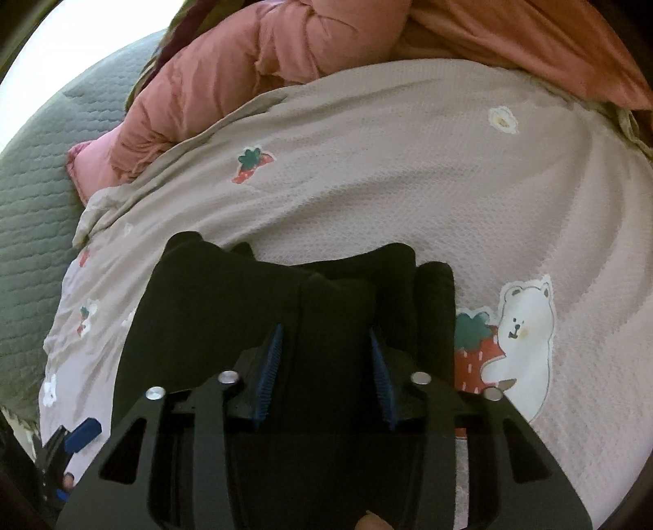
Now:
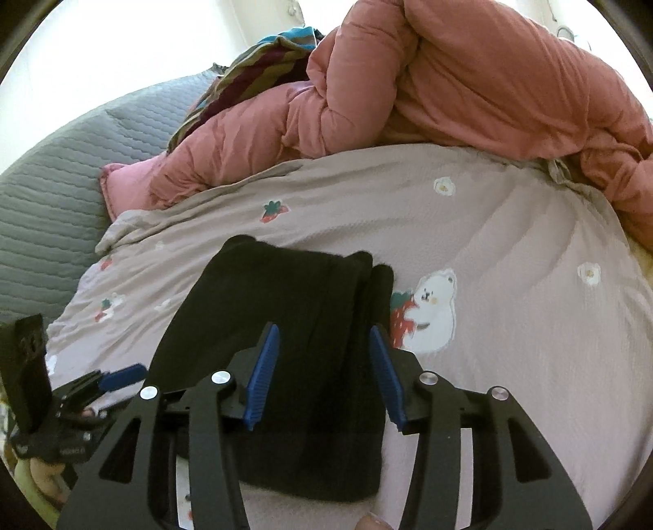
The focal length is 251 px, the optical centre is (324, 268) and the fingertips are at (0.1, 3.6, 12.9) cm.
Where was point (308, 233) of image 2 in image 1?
[304, 195]
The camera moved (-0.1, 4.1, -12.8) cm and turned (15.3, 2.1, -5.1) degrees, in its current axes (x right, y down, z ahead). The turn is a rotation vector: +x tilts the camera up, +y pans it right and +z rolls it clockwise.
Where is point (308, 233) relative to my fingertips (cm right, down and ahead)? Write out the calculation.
Match in image 1: (304, 195)
Lens distortion: small
Corrected for the turn = (304, 195) rotated by (-15.3, -2.1, 5.1) degrees = (299, 262)
Parallax in y = 262 - 233 = 29 px
Pixels from centre = 262 - 268 = -6 px
Depth = (focal length · move down - pixels from centre · move ahead) / parallax = (251 · 4.1 - (-6) · (-12.8)) / 29 = (1029.1 - 76.8) / 29 = 952.3 / 29 = 32.8 cm
Right of the camera = (x - centre x) · depth / focal length = (308 - 324) · 32.8 / 251 = -2.1 cm
Down from the camera = (y - centre y) · depth / focal length = (233 - 268) · 32.8 / 251 = -4.6 cm
Offset = (right, down, depth) - fingertips = (-2.1, -4.6, 32.8) - (0.1, 3.6, 12.9) = (-2.2, -8.2, 19.9) cm
Is that point where the fingertips would close? no
